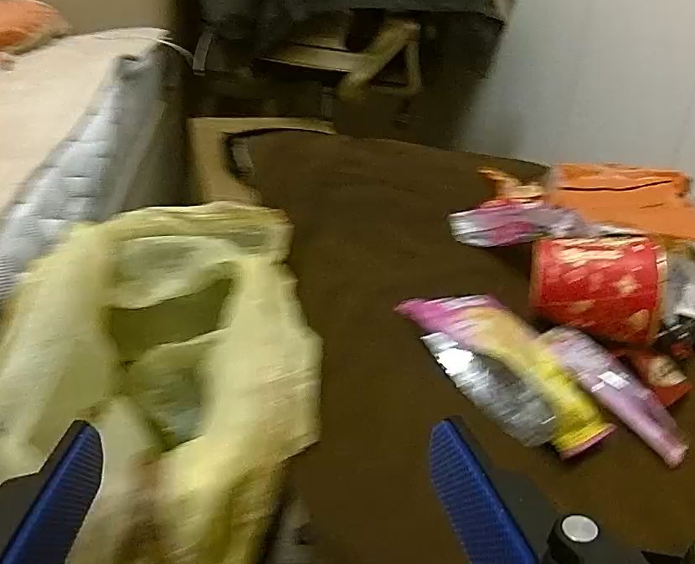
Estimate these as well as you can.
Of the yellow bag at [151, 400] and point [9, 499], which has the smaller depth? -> Point [9, 499].
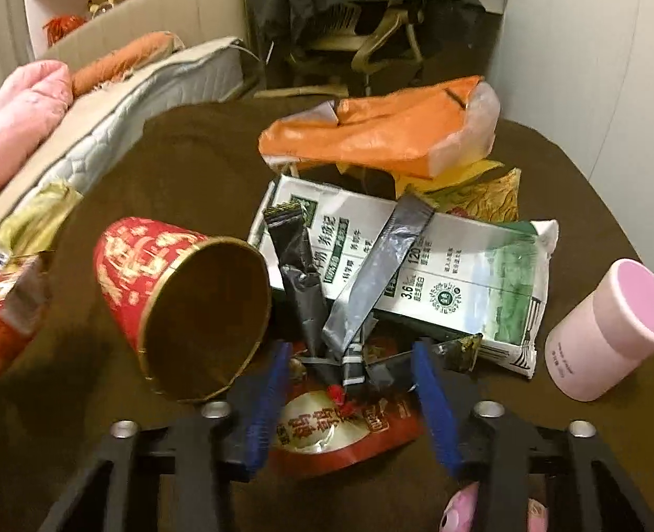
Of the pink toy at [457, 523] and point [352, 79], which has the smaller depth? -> The pink toy at [457, 523].
